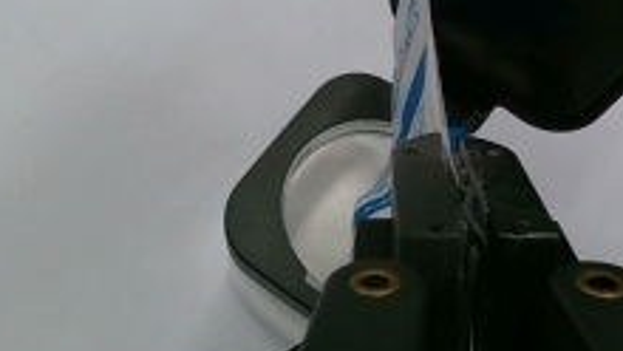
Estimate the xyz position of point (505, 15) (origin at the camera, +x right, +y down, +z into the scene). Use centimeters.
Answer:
(5.4, -4.5, 16.6)

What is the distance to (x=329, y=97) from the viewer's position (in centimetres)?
19.0

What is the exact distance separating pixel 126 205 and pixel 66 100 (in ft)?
0.173

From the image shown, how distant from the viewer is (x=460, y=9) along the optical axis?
0.173 m

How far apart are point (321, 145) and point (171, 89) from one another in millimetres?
107

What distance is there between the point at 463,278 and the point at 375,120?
0.111 meters

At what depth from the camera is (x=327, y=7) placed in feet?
0.984

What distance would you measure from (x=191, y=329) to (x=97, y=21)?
0.142 meters

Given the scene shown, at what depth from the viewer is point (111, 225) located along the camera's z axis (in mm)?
253

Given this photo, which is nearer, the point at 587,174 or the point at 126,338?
the point at 126,338

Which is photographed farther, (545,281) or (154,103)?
(154,103)

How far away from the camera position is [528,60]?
0.560 feet

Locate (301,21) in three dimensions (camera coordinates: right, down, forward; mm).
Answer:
(-4, -73, 296)

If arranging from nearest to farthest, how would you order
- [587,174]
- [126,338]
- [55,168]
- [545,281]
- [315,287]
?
[545,281] → [315,287] → [126,338] → [55,168] → [587,174]

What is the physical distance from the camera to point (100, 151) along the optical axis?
0.863 feet

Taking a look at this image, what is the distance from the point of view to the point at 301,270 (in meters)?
0.171

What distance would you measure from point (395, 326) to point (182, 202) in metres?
0.201

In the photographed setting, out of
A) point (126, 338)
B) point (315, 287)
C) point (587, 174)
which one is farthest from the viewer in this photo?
point (587, 174)

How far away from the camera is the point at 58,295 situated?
0.792 ft

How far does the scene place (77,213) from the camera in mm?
253

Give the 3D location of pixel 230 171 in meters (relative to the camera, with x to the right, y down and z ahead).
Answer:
(-0.033, -0.002, 0.266)

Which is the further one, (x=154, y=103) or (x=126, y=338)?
(x=154, y=103)

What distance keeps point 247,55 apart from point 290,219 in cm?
12.8
